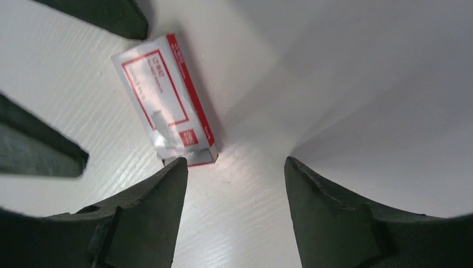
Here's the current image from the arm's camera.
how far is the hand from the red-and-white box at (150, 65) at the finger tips 7.4 cm.
